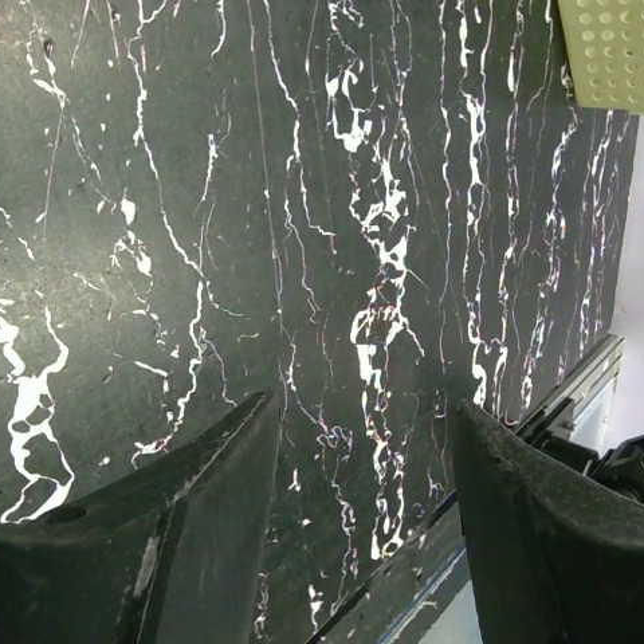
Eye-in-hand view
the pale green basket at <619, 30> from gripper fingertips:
16.8 inches.
